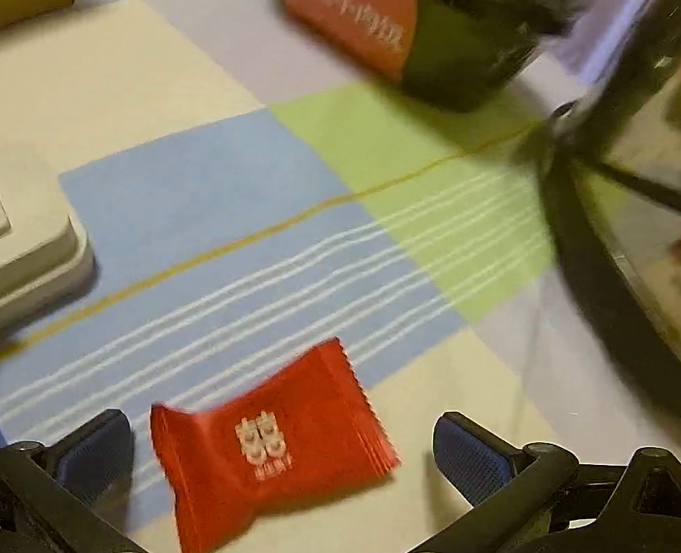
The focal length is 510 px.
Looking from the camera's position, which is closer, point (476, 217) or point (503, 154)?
point (476, 217)

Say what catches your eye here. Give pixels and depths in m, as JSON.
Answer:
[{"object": "crinkled red candy wrapper", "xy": [278, 454], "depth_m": 0.139}]

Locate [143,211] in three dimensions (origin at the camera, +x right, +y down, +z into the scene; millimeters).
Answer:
(-77, -26, 190)

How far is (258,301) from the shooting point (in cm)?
18.3

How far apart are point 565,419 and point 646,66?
0.166 metres

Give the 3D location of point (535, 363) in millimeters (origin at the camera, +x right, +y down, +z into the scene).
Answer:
(82, 35, 204)

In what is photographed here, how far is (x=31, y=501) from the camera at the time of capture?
0.207ft

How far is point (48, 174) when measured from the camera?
0.160m

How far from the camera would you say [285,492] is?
0.137 metres

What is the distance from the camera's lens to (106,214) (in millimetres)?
185

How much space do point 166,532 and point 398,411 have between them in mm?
87

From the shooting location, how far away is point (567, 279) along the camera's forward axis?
0.238 m

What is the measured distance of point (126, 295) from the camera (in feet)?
0.553

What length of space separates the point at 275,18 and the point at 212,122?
12.1 cm

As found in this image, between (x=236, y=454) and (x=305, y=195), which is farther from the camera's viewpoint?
(x=305, y=195)

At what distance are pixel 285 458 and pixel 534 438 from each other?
0.102m

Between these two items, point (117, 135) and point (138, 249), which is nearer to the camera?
point (138, 249)

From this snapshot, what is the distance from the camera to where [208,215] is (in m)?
0.198
